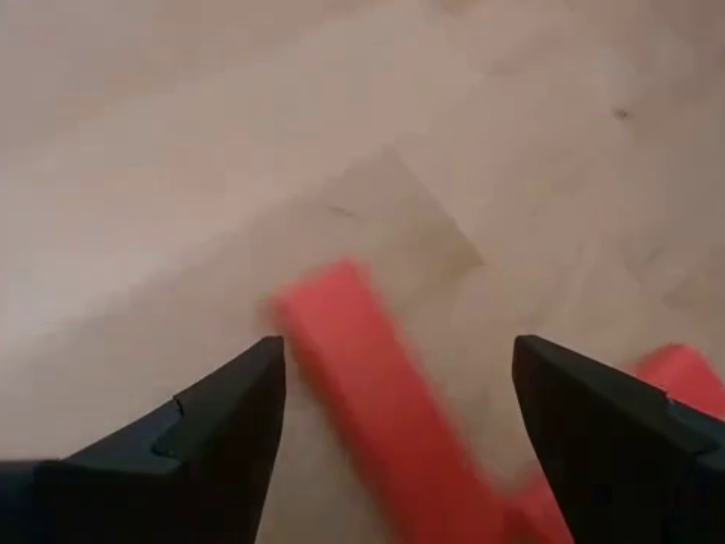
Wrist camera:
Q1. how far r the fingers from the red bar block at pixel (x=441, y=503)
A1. 1.6 inches

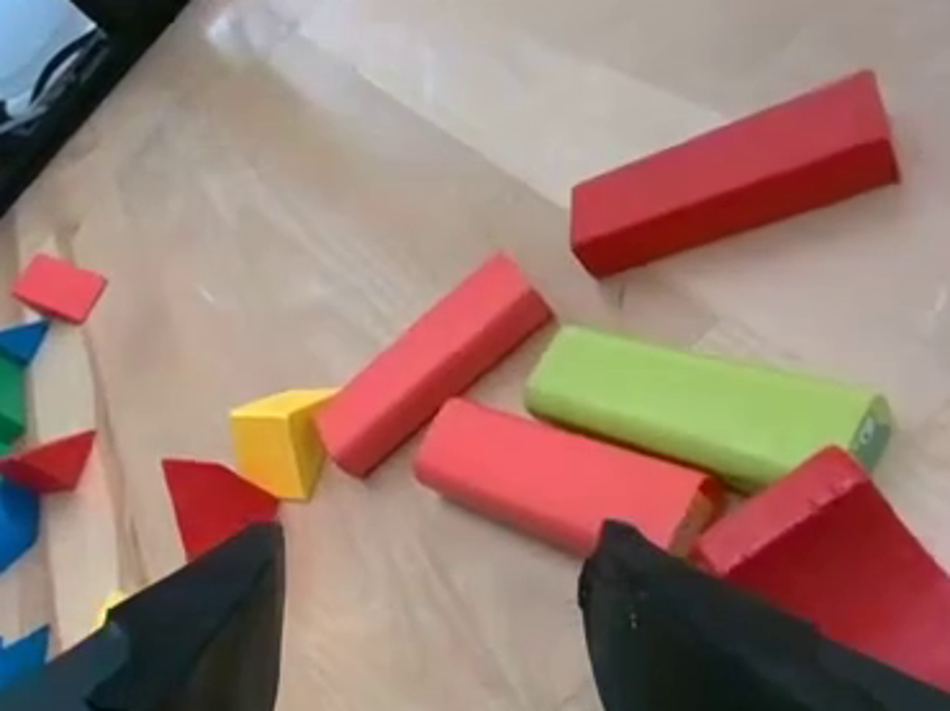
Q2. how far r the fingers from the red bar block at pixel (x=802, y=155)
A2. 5.8 inches

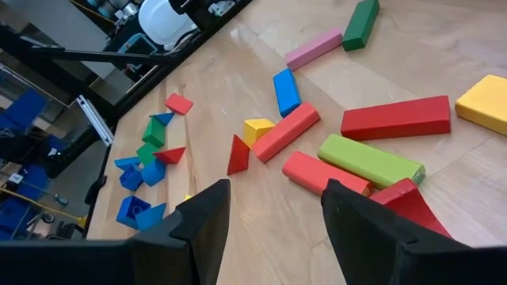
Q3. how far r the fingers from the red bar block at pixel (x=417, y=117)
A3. 5.6 inches

